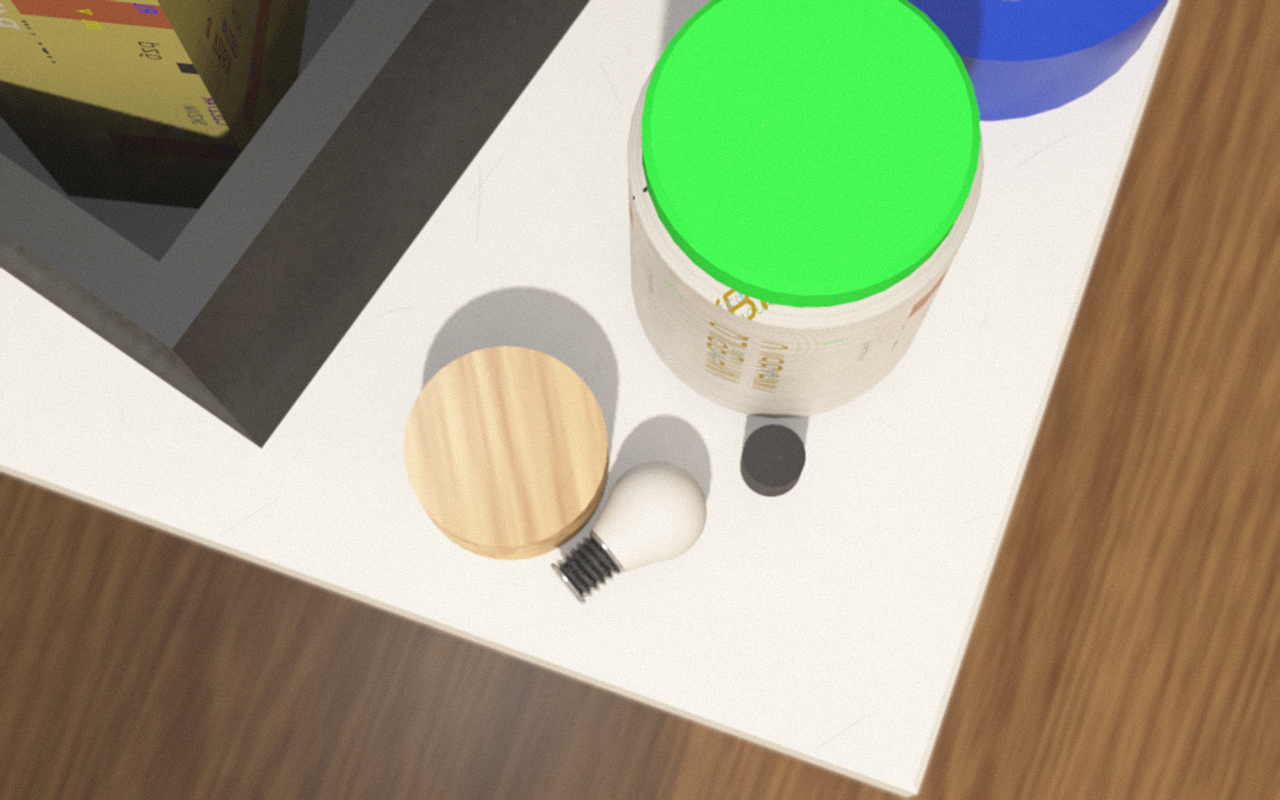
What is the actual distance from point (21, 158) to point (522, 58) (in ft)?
0.45

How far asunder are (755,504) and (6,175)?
0.21m

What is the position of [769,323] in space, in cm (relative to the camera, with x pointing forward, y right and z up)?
(51.8, 2.8, 1.7)

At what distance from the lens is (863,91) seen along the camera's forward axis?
50.8cm

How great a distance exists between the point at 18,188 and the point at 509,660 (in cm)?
101.0

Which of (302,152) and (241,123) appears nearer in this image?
(302,152)

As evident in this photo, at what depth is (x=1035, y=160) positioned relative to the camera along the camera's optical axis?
63.8 cm

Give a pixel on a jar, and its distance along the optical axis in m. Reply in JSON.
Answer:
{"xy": [798, 196], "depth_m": 0.503}

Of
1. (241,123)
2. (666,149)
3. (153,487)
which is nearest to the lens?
(666,149)

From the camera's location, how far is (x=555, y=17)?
0.62 meters

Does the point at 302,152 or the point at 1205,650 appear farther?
the point at 1205,650

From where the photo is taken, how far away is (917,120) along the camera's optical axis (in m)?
0.51

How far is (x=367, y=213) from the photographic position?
57.8cm

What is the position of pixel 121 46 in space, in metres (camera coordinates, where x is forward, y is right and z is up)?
(0.506, -0.111, 0.076)

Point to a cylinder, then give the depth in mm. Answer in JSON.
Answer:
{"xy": [507, 452], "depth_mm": 597}

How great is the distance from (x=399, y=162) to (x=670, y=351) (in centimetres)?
8.4

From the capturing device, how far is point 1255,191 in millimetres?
1559

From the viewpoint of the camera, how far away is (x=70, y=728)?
1492mm

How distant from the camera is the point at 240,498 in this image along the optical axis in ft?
2.04
